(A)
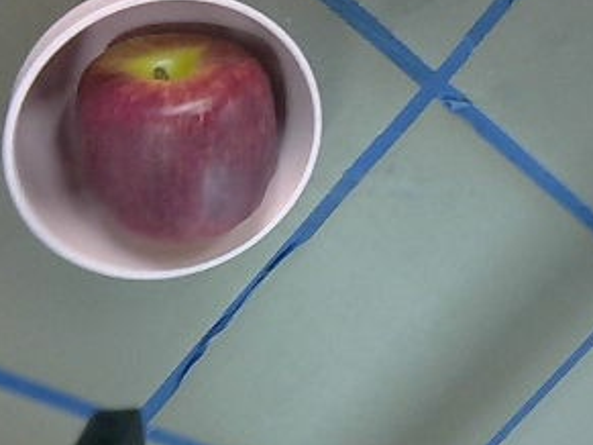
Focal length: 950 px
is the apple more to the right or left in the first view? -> left
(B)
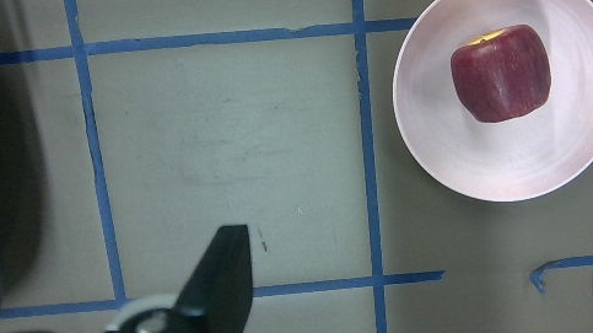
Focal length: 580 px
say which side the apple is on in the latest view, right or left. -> right
